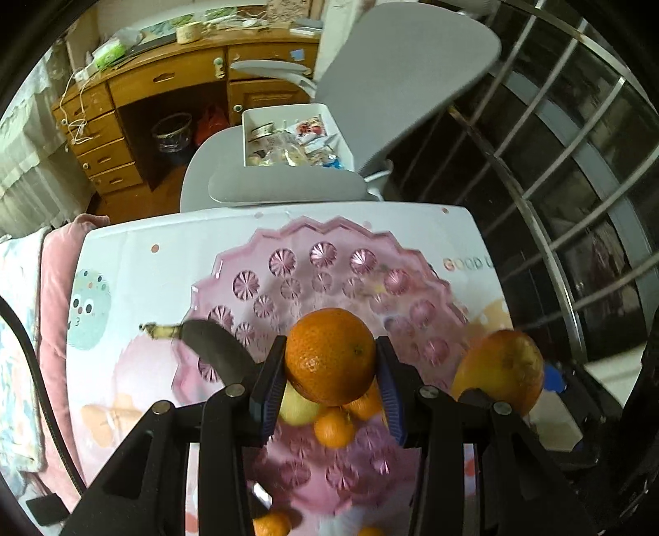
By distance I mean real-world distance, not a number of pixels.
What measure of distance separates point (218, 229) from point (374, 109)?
36.8cm

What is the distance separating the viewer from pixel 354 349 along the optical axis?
0.098 metres

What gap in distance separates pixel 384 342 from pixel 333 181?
0.296 meters

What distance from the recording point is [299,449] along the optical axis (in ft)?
0.649

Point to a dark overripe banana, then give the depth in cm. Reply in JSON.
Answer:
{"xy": [213, 346], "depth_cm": 17.2}

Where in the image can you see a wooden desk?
(164, 95)

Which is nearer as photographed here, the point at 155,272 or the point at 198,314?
the point at 198,314

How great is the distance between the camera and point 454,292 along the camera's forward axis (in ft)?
1.062

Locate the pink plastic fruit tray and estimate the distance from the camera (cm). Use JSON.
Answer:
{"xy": [321, 256], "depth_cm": 26.2}

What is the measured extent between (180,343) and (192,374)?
0.092 ft

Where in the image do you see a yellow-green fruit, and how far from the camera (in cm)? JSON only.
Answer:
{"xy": [298, 406], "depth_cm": 18.2}

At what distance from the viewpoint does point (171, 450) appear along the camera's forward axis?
0.169 feet

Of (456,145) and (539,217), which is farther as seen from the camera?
(456,145)

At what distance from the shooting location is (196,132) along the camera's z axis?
103.6 cm

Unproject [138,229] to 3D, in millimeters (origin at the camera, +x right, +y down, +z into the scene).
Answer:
(-269, -71, 282)

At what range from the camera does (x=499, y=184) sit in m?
0.425

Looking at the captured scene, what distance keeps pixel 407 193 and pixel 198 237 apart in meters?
0.719

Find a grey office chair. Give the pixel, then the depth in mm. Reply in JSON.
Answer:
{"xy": [371, 116], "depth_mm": 419}

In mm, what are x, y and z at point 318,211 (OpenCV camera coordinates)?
(-12, -93, 337)

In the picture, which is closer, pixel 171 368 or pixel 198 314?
pixel 198 314

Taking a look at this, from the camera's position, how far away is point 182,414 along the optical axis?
2.60 inches

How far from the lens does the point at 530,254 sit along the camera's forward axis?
377 mm
